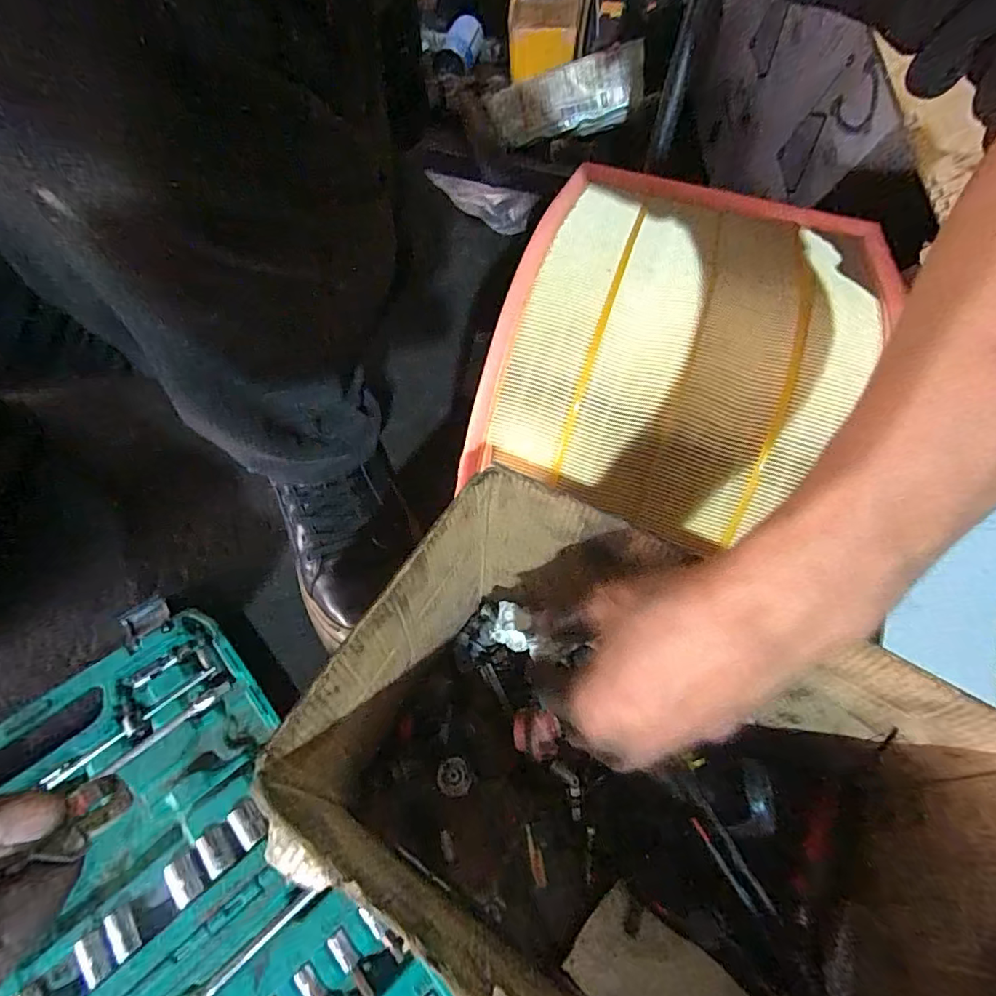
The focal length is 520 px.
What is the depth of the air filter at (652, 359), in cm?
37.8
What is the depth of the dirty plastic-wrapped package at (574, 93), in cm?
62.2
